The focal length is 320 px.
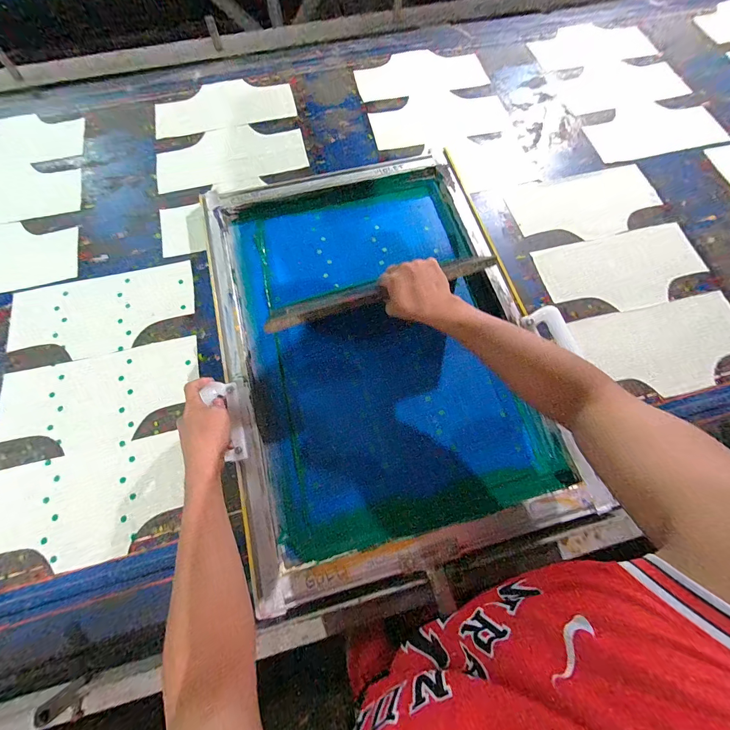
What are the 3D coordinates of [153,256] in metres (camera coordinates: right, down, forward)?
(-0.428, -0.219, 0.638)

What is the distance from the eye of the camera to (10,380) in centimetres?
55.0

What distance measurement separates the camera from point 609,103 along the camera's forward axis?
916 millimetres

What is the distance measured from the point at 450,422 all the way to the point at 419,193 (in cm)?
49.0

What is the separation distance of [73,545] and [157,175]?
0.737 metres

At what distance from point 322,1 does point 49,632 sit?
1.968 meters

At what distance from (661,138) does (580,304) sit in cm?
75.5

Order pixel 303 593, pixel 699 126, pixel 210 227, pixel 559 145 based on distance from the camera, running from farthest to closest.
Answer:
pixel 699 126 → pixel 559 145 → pixel 210 227 → pixel 303 593

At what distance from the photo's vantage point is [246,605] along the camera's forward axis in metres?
0.352

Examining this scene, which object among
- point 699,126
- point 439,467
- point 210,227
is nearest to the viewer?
point 439,467

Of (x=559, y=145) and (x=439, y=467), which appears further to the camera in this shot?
(x=559, y=145)

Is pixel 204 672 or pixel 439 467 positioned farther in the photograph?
pixel 439 467

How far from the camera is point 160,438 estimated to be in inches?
20.29

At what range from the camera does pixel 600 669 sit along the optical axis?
18.7 centimetres

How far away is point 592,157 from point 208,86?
3.126 feet

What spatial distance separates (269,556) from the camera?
438 millimetres

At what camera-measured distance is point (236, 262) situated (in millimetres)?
622

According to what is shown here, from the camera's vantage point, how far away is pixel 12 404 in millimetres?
534

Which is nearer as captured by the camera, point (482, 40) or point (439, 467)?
point (439, 467)

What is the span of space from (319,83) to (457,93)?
35.2 cm

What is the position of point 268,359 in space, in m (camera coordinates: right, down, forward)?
(-0.169, -0.009, 0.552)

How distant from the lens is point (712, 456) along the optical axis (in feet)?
0.845

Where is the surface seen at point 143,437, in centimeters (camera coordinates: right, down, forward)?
(-36.2, 11.8, 51.7)
